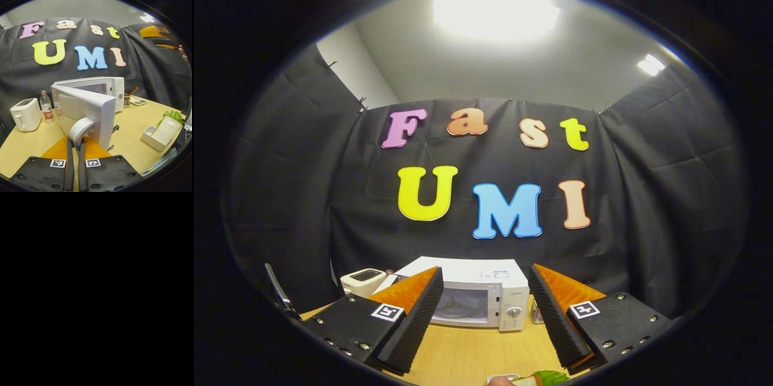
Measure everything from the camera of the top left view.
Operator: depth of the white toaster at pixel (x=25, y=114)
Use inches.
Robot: 12.9 in
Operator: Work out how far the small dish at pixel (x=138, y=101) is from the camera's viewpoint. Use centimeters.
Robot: 79.7 cm
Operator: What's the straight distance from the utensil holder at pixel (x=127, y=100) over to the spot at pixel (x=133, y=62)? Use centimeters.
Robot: 85.2 cm
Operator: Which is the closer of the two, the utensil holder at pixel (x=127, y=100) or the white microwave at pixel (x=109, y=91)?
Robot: the white microwave
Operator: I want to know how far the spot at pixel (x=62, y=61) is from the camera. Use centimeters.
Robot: 72.4 cm
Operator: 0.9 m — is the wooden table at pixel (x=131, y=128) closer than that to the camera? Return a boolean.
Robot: true
